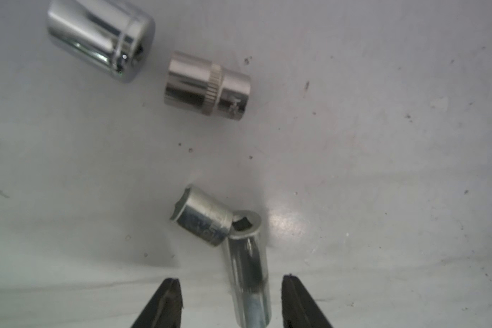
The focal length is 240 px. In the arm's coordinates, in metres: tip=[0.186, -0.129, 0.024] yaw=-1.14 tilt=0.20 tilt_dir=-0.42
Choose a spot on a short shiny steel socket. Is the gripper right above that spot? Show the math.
Short shiny steel socket: at (97, 27)
Spot straight below the gripper: (215, 255)
Gap right in the picture: about -0.033 m
Gap up in the picture: about 0.087 m
Picture right, in the arm's axes = (cos(yaw), sin(yaw)) = (cos(-1.14), sin(-1.14)) = (0.418, -0.909)
Picture up, in the arm's axes = (-sin(yaw), cos(yaw)) = (0.909, 0.418)
Move = gap right * picture right + gap up * picture up = -0.033 * (0.418, -0.909) + 0.087 * (0.909, 0.418) = (0.065, 0.066) m
Target = tip + move = (0.186, -0.129) + (0.065, 0.066) = (0.251, -0.063) m
Length of the move = sqrt(0.065^2 + 0.066^2) = 0.093 m
Lined up (within 0.02 m)? 0.093 >= 0.02, so no
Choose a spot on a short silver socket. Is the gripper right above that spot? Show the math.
Short silver socket: at (202, 215)
Spot straight below the gripper: (215, 255)
Gap right in the picture: about -0.006 m
Gap up in the picture: about 0.027 m
Picture right, in the arm's axes = (cos(yaw), sin(yaw)) = (cos(-1.14), sin(-1.14)) = (0.418, -0.909)
Picture up, in the arm's axes = (-sin(yaw), cos(yaw)) = (0.909, 0.418)
Move = gap right * picture right + gap up * picture up = -0.006 * (0.418, -0.909) + 0.027 * (0.909, 0.418) = (0.022, 0.017) m
Target = tip + move = (0.186, -0.129) + (0.022, 0.017) = (0.208, -0.112) m
Length of the move = sqrt(0.022^2 + 0.017^2) = 0.028 m
Lined up (within 0.02 m)? 0.028 >= 0.02, so no
